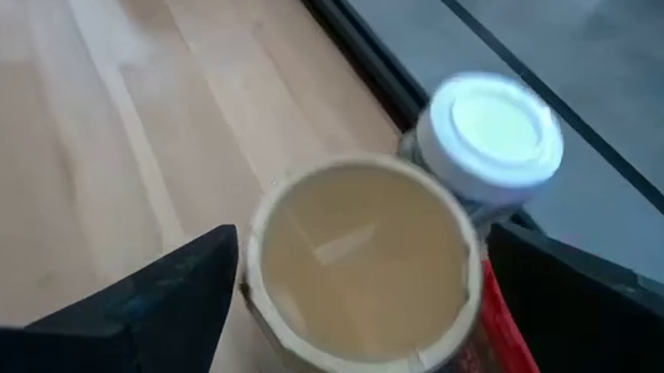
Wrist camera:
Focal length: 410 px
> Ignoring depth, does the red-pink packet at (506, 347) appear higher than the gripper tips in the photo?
No.
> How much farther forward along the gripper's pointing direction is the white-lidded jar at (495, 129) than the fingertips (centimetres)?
Around 3.1 cm forward.
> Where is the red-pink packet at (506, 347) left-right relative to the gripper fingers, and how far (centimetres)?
4.6 cm to the right, approximately.
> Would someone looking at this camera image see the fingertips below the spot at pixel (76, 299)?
No.
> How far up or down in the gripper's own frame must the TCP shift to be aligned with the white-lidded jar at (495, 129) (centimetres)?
It's 2.5 cm up.
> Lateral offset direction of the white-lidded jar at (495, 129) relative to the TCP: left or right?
Right, as far as I can tell.
